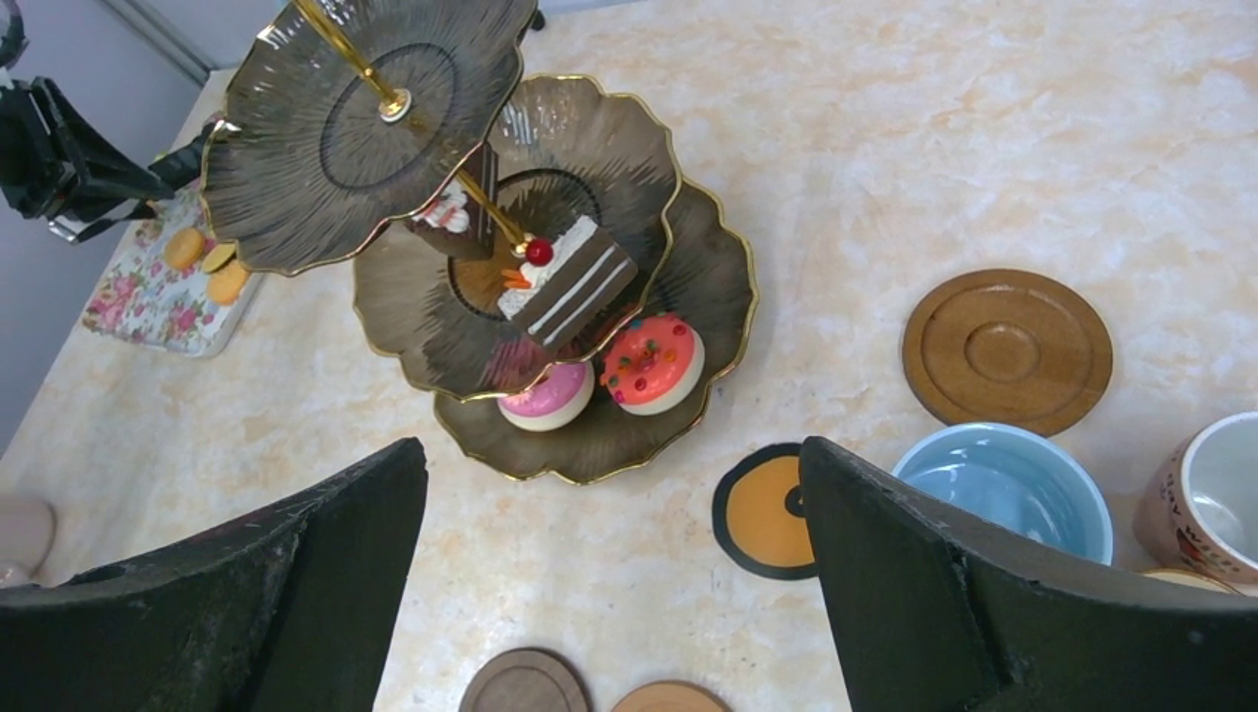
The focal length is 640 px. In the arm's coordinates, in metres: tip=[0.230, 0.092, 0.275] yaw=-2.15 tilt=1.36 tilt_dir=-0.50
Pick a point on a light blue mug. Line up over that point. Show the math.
Light blue mug: at (1010, 482)
Going straight down, the gripper lands at: (762, 594)
Offset right in the picture: about 0.139 m
Offset up in the picture: about 0.048 m
Picture right, in the arm's axes = (cos(yaw), sin(yaw)) = (cos(-2.15), sin(-2.15)) = (-0.547, -0.837)
Picture up, in the arm's axes = (-sin(yaw), cos(yaw)) = (0.837, -0.547)
Move = offset right * picture right + offset up * picture up = 0.139 * (-0.547, -0.837) + 0.048 * (0.837, -0.547) = (-0.036, -0.143) m
New position = tip + move = (0.230, 0.092) + (-0.036, -0.143) = (0.194, -0.051) m
Distance to move = sqrt((-0.036)^2 + (-0.143)^2) = 0.147 m
Already lined up (within 0.02 m)? 0.147 >= 0.02, so no
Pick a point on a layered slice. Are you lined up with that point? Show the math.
Layered slice: at (570, 284)
Going straight down, the gripper lands at: (762, 594)
Offset right in the picture: about -0.060 m
Offset up in the picture: about 0.126 m
Picture right, in the arm's axes = (cos(yaw), sin(yaw)) = (cos(-2.15), sin(-2.15)) = (-0.547, -0.837)
Picture up, in the arm's axes = (-sin(yaw), cos(yaw)) = (0.837, -0.547)
Move = offset right * picture right + offset up * picture up = -0.060 * (-0.547, -0.837) + 0.126 * (0.837, -0.547) = (0.138, -0.019) m
New position = tip + move = (0.230, 0.092) + (0.138, -0.019) = (0.368, 0.073) m
Distance to move = sqrt(0.138^2 + (-0.019)^2) = 0.139 m
Lined up (within 0.02 m)? 0.139 >= 0.02, so no
